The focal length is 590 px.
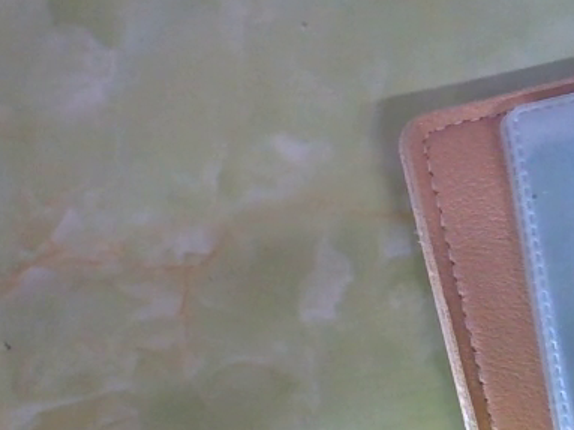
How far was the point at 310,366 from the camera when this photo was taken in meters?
0.102

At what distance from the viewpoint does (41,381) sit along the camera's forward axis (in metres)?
0.098

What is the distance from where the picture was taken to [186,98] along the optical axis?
101 mm

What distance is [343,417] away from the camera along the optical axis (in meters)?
0.102

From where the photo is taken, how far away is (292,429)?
10.1cm

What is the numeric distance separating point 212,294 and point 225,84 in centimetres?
3.6

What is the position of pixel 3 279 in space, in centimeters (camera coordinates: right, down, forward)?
(-4.8, 1.1, 9.8)

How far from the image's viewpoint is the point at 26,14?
9.9 centimetres

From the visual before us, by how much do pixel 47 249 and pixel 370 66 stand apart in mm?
64

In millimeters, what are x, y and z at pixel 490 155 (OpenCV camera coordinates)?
(35, -10, 102)

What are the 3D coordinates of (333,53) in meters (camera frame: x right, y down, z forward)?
(0.008, -0.028, 0.103)

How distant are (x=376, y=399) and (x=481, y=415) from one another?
0.70 inches

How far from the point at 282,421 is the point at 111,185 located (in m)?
0.050

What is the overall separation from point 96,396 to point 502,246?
7.4cm

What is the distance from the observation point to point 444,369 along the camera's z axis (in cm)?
10.3

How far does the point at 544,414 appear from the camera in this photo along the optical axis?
0.099 m

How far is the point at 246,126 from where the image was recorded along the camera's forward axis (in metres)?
0.102

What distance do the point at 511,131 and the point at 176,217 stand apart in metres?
0.058
